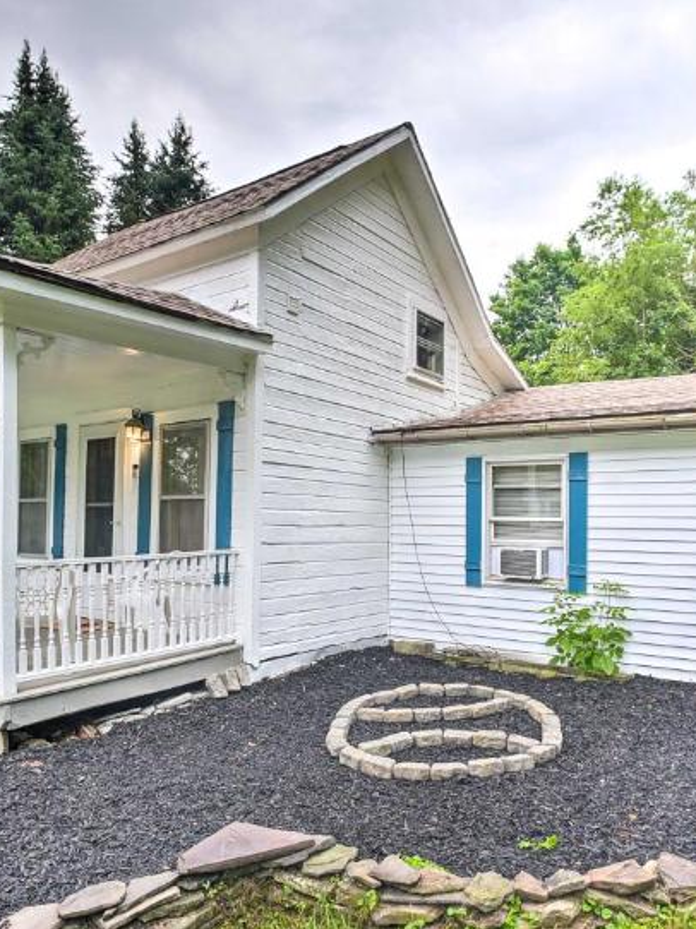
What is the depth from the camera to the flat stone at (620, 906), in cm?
291.8
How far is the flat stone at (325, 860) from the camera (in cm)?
310.5
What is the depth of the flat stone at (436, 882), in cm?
294.7
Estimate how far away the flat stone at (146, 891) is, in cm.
284.6
